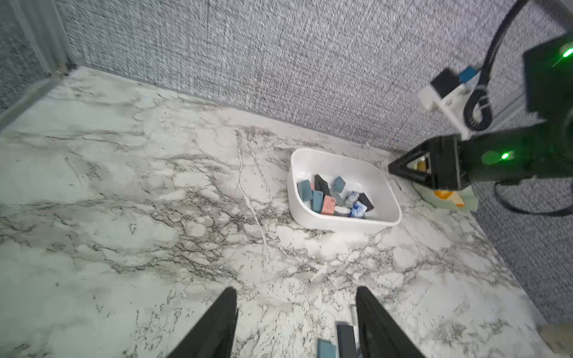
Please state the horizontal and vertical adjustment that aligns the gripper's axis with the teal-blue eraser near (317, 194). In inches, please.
2.0 right, 4.8 down
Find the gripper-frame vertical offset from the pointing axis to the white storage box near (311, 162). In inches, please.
3.1 down
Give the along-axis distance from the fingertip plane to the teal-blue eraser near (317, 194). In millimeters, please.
299
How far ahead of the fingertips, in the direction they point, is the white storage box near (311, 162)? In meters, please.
0.359
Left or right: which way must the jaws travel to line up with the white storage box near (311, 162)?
right
